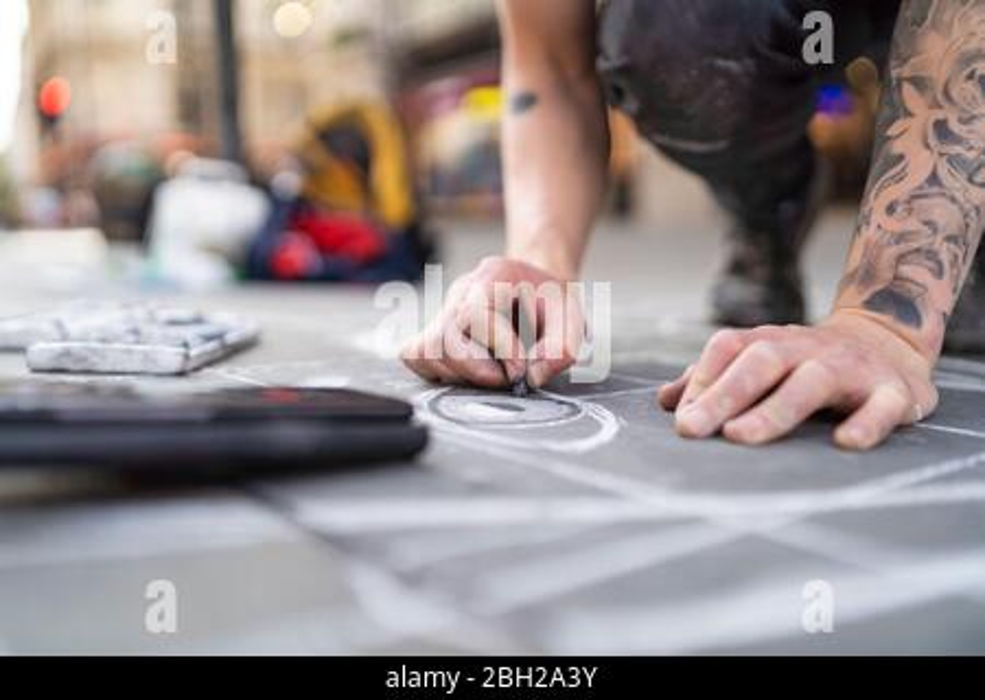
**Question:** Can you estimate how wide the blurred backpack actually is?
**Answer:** 1.2 ft

